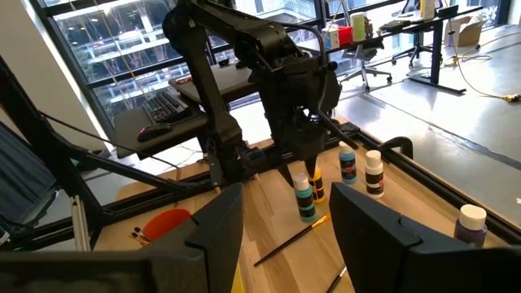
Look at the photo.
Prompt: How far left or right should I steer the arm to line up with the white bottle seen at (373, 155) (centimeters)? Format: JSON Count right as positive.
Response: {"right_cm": 19.5}

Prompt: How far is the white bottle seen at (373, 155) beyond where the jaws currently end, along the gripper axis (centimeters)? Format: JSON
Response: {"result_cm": 37.0}

